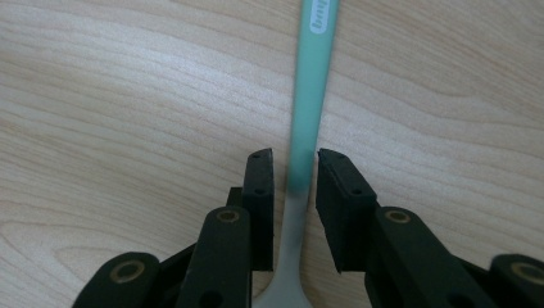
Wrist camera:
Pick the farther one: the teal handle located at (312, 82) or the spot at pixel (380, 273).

The teal handle located at (312, 82).

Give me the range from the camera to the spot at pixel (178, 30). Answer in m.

Roughly 0.121 m.

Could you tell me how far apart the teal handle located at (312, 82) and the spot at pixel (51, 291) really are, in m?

Roughly 0.145 m.

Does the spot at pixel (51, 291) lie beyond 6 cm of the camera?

Yep.

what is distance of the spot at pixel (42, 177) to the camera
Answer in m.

Roughly 0.121 m.

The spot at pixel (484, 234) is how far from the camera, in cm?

Roughly 12.1 cm.

